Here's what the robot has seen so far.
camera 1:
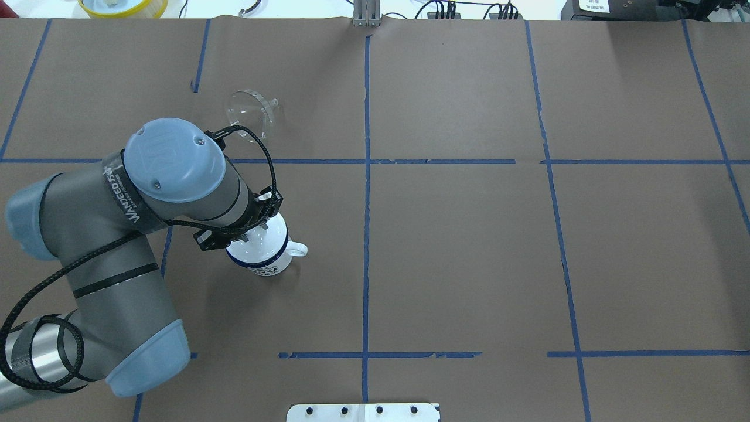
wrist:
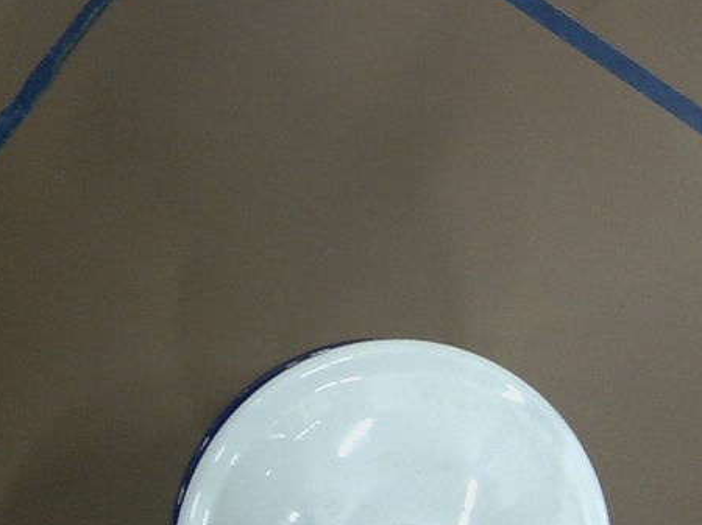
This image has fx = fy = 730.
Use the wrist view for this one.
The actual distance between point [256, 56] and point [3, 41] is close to 0.104m.
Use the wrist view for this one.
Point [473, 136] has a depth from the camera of 0.298m.
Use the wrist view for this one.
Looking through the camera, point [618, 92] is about 0.300m away.
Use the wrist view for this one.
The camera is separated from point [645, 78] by 0.300m.
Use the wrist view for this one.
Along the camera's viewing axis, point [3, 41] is 0.300m out.
